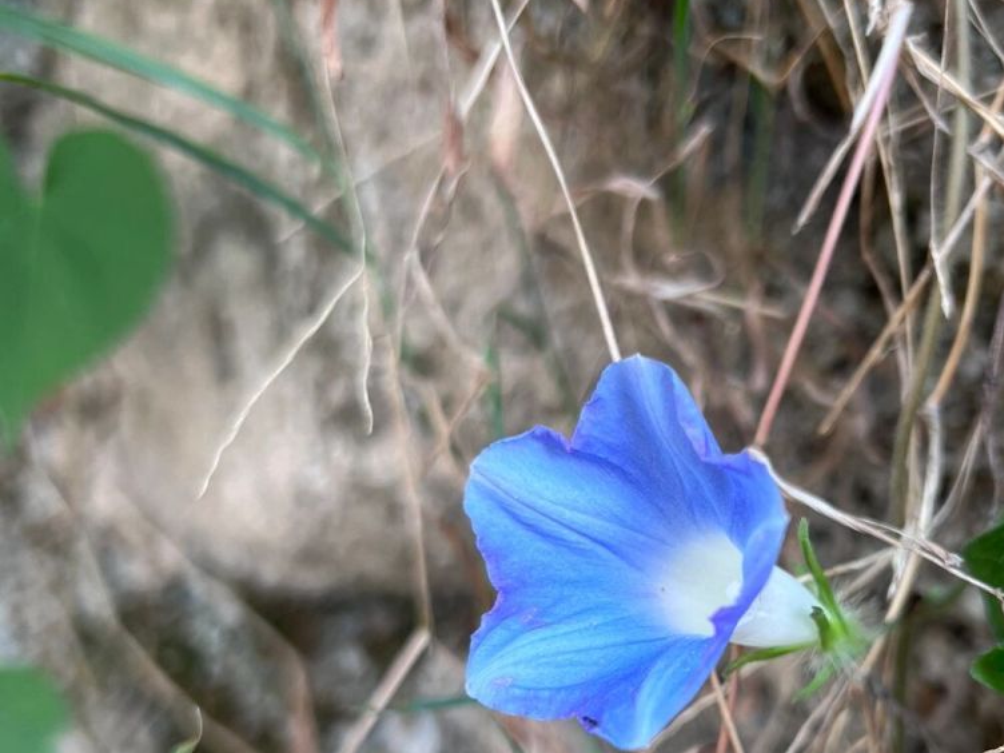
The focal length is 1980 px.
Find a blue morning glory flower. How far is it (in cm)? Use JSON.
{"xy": [624, 562], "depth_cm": 26.1}
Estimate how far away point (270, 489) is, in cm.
35.8
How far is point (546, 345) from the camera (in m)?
0.333
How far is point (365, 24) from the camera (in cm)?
32.4
